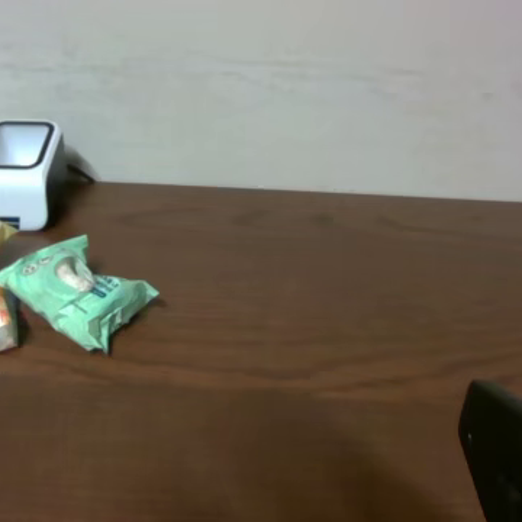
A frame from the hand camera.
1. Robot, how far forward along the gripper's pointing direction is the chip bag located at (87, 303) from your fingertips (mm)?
223 mm
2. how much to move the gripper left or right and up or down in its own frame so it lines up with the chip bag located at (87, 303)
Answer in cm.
9.2 cm left, 9.9 cm down
